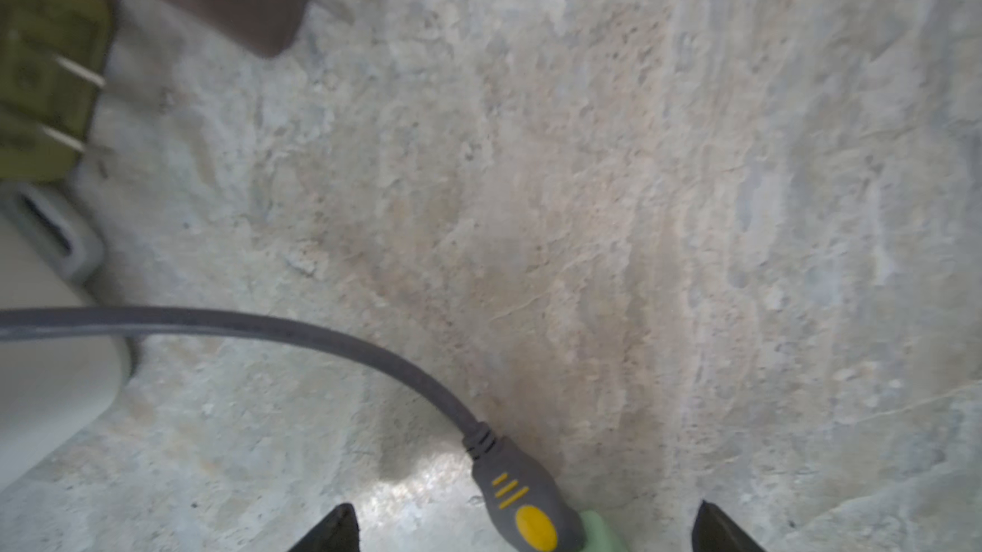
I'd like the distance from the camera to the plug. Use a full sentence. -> The photo places the plug at a depth of 9.8 centimetres.
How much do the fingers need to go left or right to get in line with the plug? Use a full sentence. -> The side offset from the fingertips to the plug works out to 0.3 centimetres to the right.
